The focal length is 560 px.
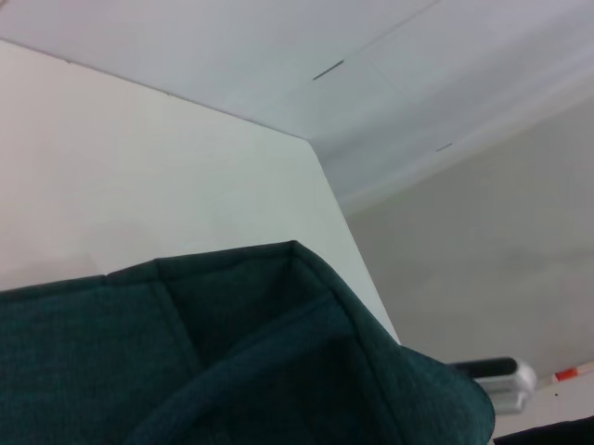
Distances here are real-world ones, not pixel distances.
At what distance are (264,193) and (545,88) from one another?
763mm

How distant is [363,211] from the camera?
1.64 metres

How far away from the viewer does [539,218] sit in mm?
1511

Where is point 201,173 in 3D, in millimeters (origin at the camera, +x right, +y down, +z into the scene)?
(-92, -53, 586)

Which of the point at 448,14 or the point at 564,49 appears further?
the point at 564,49

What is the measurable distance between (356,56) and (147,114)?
27.0cm

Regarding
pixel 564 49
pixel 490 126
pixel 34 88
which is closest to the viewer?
pixel 34 88

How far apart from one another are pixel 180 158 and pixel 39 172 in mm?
181

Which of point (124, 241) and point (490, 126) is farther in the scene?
point (490, 126)

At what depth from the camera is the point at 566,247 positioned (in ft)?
4.94

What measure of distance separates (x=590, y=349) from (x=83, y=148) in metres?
1.52

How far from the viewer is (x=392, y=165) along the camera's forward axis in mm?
1287

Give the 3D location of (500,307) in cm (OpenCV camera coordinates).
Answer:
(58.2, 22.8, 158.1)

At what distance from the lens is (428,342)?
1.65 meters

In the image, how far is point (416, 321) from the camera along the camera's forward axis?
165.4 centimetres

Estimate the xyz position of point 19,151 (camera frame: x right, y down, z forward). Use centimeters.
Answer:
(-18.4, -5.0, 38.7)

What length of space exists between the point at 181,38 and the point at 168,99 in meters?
0.10

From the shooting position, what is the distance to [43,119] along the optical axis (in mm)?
418

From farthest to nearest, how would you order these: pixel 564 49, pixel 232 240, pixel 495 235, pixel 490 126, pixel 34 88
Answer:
pixel 495 235 > pixel 490 126 > pixel 564 49 > pixel 232 240 > pixel 34 88

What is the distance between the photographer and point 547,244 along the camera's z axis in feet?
4.98

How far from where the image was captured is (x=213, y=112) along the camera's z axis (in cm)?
66.2

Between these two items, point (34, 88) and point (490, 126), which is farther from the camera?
point (490, 126)

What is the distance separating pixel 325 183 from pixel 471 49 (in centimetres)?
29.1
